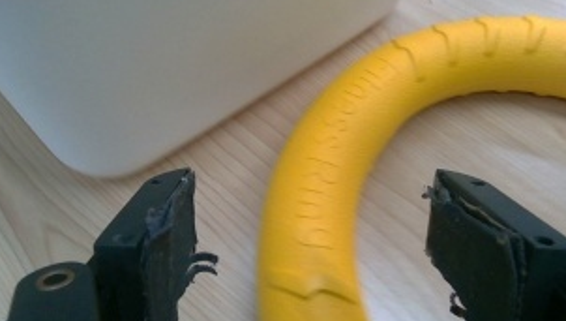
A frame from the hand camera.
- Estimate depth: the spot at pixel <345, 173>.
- about 17.2 centimeters
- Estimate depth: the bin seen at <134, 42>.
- about 15.0 centimeters
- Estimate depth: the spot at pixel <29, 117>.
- about 16.3 centimeters
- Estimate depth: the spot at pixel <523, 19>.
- about 21.5 centimeters
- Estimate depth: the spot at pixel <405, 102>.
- about 20.0 centimeters
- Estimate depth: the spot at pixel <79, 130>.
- about 16.6 centimeters
